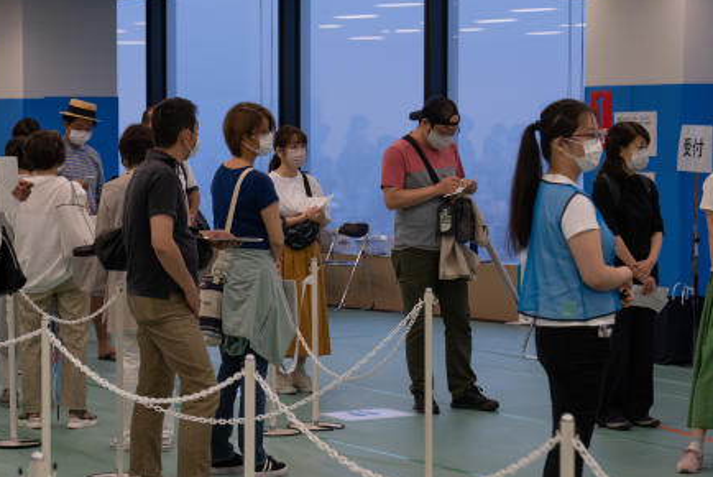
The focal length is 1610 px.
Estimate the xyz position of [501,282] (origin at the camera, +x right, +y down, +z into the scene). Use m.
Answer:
(1.30, 0.39, 14.67)

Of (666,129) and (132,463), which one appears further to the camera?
(666,129)

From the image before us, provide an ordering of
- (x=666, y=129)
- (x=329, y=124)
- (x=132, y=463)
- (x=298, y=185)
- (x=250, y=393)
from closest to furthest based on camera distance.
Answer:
1. (x=250, y=393)
2. (x=132, y=463)
3. (x=298, y=185)
4. (x=666, y=129)
5. (x=329, y=124)

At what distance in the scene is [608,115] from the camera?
14.7 metres

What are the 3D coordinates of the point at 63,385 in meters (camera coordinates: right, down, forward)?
(-1.70, 0.85, 9.21)

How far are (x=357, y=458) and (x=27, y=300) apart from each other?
197cm

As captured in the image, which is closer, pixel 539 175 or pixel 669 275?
pixel 539 175

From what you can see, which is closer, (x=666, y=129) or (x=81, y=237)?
(x=81, y=237)

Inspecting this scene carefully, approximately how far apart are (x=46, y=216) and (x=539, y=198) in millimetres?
3304

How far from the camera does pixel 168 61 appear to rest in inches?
830

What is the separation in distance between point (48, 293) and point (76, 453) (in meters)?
0.91

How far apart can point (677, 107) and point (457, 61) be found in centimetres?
406

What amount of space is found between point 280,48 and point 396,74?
1.94 meters

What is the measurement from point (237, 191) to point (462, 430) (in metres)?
2.42

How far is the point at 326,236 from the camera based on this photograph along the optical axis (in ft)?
39.3

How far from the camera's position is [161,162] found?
6482mm

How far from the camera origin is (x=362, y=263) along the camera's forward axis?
16.2m

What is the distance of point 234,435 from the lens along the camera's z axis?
8.15 m

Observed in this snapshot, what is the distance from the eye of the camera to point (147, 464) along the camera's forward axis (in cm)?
696

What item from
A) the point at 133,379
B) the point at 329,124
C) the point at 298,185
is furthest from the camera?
the point at 329,124

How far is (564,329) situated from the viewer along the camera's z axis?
579 cm

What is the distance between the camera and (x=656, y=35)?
14.4 m

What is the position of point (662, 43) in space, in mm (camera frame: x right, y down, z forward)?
(2635, -1685, 14295)
